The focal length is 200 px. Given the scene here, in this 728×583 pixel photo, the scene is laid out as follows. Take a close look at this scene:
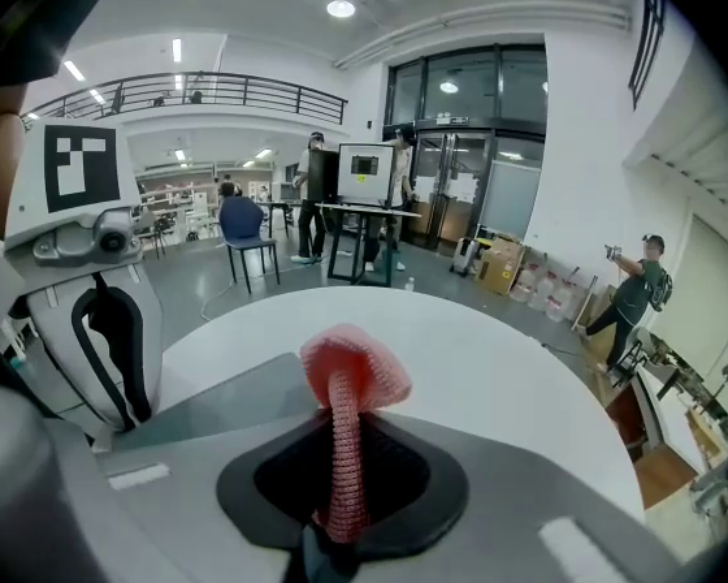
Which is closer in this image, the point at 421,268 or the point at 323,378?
the point at 323,378

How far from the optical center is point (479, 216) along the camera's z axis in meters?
3.439

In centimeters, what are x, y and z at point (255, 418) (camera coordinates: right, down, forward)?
(-6.7, 7.9, 9.8)

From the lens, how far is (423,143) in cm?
384.5

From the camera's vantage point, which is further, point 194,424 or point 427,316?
point 427,316

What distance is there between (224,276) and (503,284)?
3751 mm

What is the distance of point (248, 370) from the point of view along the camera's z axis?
0.428ft

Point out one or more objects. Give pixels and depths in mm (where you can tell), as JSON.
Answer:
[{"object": "cloth", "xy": [354, 365]}, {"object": "notebook", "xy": [216, 396], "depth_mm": 104}]

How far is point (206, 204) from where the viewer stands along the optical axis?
3335mm

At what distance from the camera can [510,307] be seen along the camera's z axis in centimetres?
231.3

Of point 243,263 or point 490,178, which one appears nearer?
point 243,263

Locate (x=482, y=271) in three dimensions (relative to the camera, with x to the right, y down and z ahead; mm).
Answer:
(1827, -328, 2818)

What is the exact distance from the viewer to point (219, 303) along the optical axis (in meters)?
1.510

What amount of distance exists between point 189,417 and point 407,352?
0.202m

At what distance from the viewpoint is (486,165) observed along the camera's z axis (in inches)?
122.96

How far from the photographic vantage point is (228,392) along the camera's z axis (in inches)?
4.28

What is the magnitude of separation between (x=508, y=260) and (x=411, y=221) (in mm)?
2451

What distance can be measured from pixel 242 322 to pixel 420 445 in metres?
0.220
